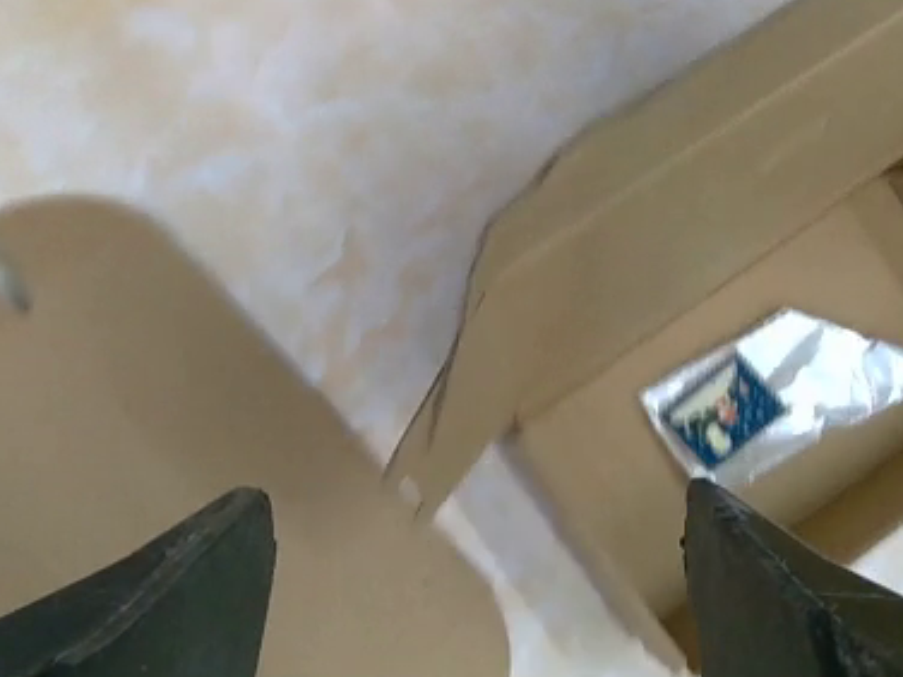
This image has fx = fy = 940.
- If the box at pixel [805, 171] is the target, which direction of camera turn would worsen the aim, right or left? Answer in JSON.
- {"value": "left"}
- Measuring x from the photo's centre, increasing to the right, is the box at pixel [805, 171]'s horizontal error negative or positive? Answer in JSON.
- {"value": "positive"}
